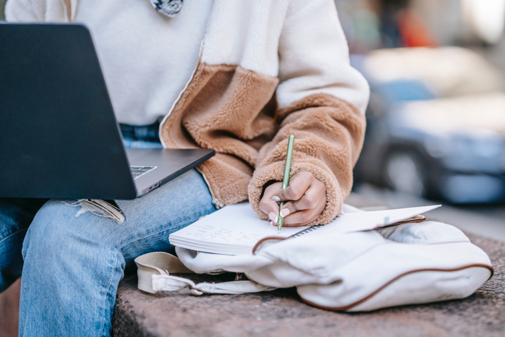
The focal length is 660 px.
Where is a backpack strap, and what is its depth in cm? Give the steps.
Location: (167, 282)
Opposite edges: (137, 269), (275, 288)
Size in the image = √((275 - 137)² + (288 - 269)²) = 139 px
Physical size ≈ 18.6 cm
Distance = focal length · physical size / size in the image = 660 · 18.6 / 139 = 88.3 cm
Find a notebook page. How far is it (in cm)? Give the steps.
Location: (229, 228)
Opposite edges: (170, 234), (304, 227)
Size in the image = √((304 - 170)² + (234 - 227)²) = 134 px
Physical size ≈ 18.9 cm
Distance = focal length · physical size / size in the image = 660 · 18.9 / 134 = 93.1 cm
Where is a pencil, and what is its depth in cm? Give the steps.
Location: (286, 176)
Opposite edges: (278, 231), (292, 135)
Size in the image = √((292 - 278)² + (231 - 135)²) = 97 px
Physical size ≈ 14.1 cm
Distance = focal length · physical size / size in the image = 660 · 14.1 / 97 = 95.9 cm
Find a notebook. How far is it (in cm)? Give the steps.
Location: (253, 230)
Opposite edges: (168, 238), (440, 205)
Size in the image = √((440 - 168)² + (238 - 205)²) = 274 px
Physical size ≈ 37.9 cm
Distance = focal length · physical size / size in the image = 660 · 37.9 / 274 = 91.3 cm
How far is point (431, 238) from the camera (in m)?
0.861
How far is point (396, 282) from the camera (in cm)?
78.9
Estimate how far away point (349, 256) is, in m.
0.809
